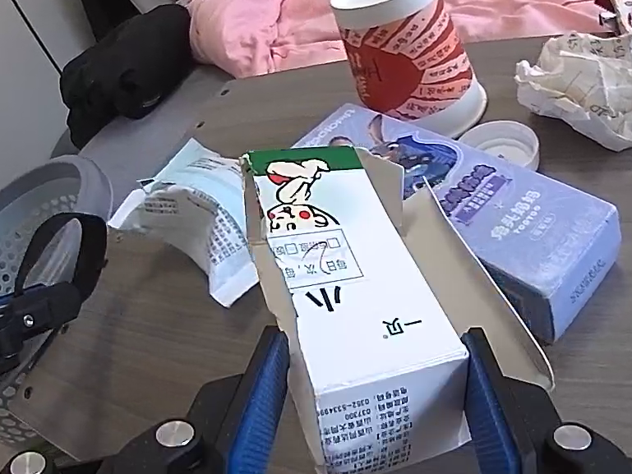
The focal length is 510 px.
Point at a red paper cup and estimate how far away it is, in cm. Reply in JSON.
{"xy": [407, 57], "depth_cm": 22.8}
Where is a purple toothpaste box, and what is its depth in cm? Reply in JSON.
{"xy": [548, 239], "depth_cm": 15.6}
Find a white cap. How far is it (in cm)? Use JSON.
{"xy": [503, 140], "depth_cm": 23.5}
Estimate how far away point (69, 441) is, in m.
0.198
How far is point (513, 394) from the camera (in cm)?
8.9
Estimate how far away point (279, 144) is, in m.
0.310
